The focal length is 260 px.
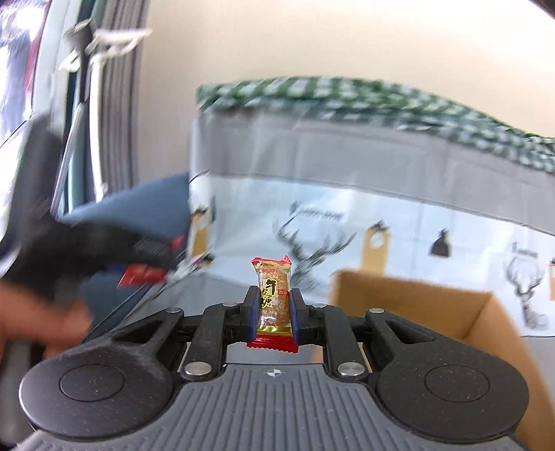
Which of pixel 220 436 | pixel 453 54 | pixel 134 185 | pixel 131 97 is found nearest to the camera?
pixel 220 436

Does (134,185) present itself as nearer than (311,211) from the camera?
No

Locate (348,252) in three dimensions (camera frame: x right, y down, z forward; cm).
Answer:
(17.1, 4.5, 58.5)

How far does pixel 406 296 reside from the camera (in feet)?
1.15

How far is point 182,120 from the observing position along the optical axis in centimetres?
84.6

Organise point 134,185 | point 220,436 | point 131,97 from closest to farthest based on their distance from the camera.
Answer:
1. point 220,436
2. point 131,97
3. point 134,185

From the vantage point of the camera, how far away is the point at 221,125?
0.62m

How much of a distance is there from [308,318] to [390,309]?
1.070 ft

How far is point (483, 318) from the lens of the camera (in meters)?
0.31

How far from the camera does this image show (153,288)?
461 millimetres

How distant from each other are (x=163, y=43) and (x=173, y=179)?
24.93 inches

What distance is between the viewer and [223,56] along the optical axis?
0.73 metres

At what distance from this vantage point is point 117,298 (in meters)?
0.36

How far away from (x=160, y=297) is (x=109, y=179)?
25.02 inches

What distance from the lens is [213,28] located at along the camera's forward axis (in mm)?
698

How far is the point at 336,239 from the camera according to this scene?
0.59 metres

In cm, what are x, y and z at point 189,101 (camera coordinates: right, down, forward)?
(-30.8, -47.3, 81.5)

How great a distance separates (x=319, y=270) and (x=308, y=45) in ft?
2.24

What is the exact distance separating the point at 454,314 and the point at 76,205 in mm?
1090

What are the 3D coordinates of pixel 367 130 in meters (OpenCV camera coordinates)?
(0.222, -0.246, 0.561)

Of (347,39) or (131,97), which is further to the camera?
(131,97)

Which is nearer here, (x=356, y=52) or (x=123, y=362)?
(x=123, y=362)

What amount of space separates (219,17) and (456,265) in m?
1.08
